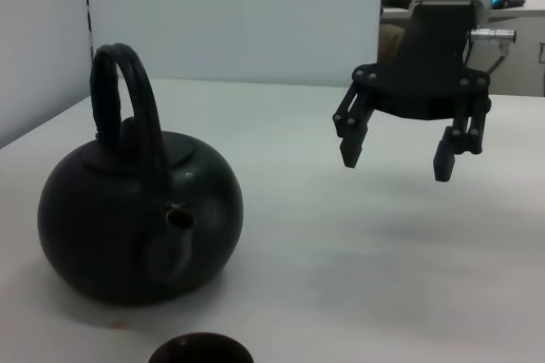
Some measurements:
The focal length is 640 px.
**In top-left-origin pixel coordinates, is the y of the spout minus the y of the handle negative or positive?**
positive

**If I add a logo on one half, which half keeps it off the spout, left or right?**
right

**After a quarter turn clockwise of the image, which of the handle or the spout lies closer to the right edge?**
the handle

